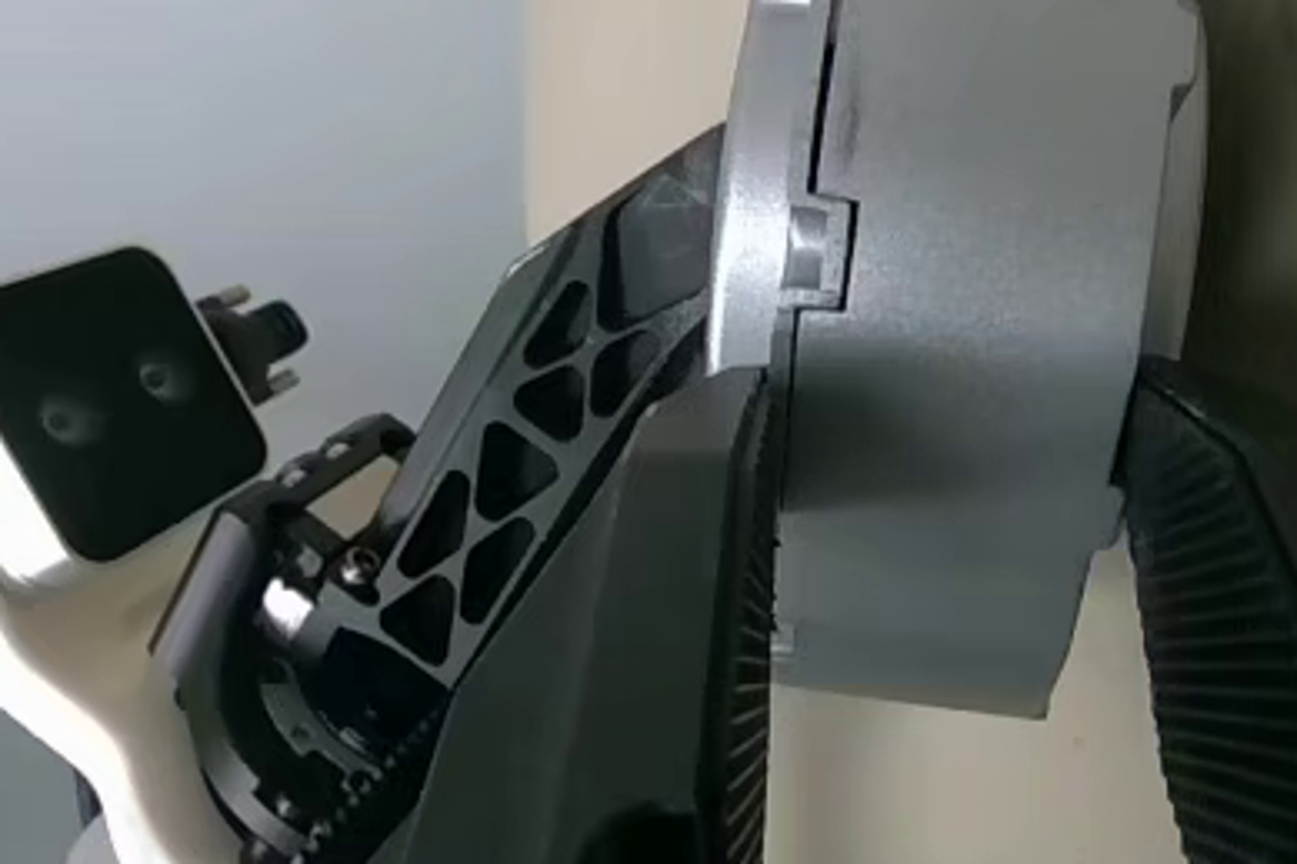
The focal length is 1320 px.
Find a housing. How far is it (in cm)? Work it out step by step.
Location: (995, 228)
Edges: (717, 202), (1193, 262)
Apparent span = sqrt((1193 - 717)^2 + (262 - 202)^2) = 480 px
Real span ≈ 3.4 cm
Depth = focal length * real span / apparent span = 1320 * 3.4 / 480 = 9.3 cm
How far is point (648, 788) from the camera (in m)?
0.059
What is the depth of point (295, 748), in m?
0.162
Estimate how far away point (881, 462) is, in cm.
9.5
